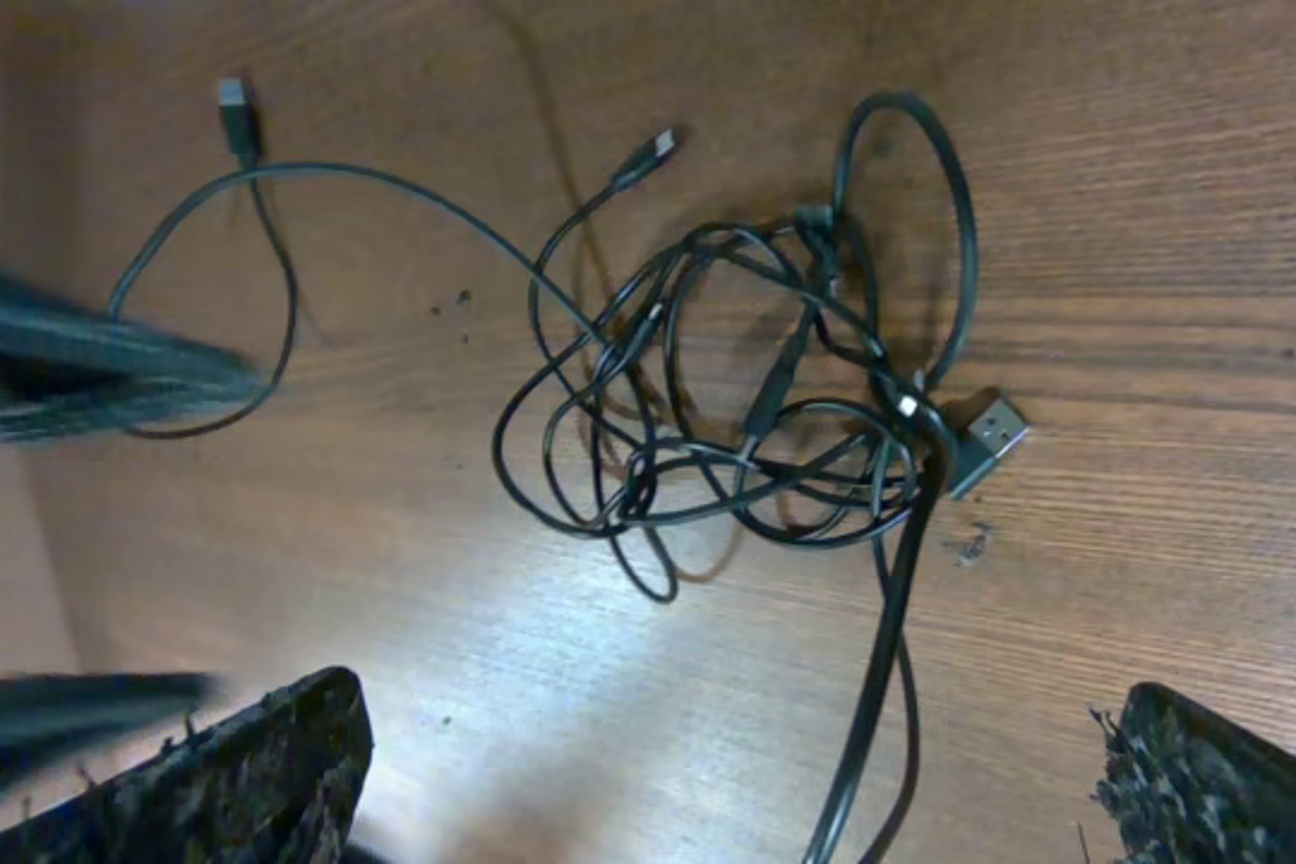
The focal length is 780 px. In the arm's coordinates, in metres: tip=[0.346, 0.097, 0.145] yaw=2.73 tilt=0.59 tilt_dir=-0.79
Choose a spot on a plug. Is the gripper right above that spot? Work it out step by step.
Plug: at (992, 433)
Where the gripper would land: (1039, 454)
Gap right in the image ≈ -0.013 m
Gap up in the image ≈ 0.004 m
Image right, in the arm's axes = (cos(yaw), sin(yaw)) = (cos(2.73), sin(2.73)) = (-0.916, 0.400)
Image up, in the arm's axes = (-sin(yaw), cos(yaw)) = (-0.400, -0.916)
Move = gap right × image right + gap up × image up = -0.013 × (-0.916, 0.400) + 0.004 × (-0.400, -0.916) = (0.010, -0.009) m
Target = tip + move = (0.346, 0.097) + (0.010, -0.009) = (0.356, 0.088) m
Length of the move = √(0.010² + (-0.009)²) = 0.013 m
Lined up (within 0.02 m)? 0.013 < 0.02, so yes
